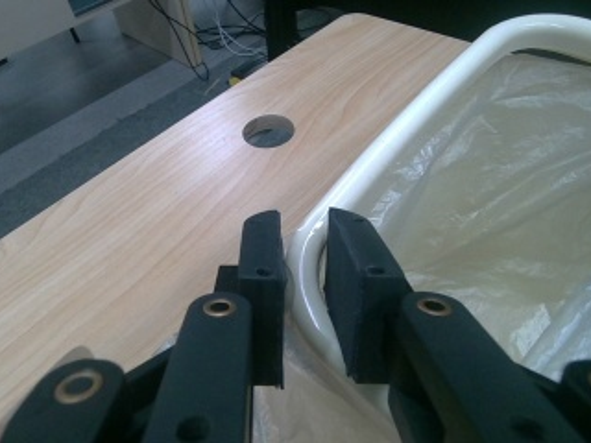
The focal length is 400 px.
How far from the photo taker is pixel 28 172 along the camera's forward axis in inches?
48.65

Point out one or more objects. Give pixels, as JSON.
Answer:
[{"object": "bag", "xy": [518, 213]}]

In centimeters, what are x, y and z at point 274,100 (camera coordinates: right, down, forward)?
(-2.3, -12.4, 41.1)

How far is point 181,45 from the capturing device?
1.509 m

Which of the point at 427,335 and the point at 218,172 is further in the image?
the point at 218,172

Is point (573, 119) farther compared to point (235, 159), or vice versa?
point (235, 159)

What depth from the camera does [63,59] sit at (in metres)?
1.677

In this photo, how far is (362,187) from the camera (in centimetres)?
11.2

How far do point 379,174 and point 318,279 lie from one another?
0.127 feet

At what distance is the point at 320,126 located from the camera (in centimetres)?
38.0

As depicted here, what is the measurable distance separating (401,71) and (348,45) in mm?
79

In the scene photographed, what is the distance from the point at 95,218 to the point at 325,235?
0.279m

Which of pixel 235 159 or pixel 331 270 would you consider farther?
pixel 235 159

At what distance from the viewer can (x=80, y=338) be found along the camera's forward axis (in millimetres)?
254

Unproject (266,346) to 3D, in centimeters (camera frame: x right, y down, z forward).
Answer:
(-0.6, 2.5, 8.0)

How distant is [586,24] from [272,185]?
227 millimetres

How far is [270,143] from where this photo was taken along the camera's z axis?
1.212ft

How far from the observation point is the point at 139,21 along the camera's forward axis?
1621 mm
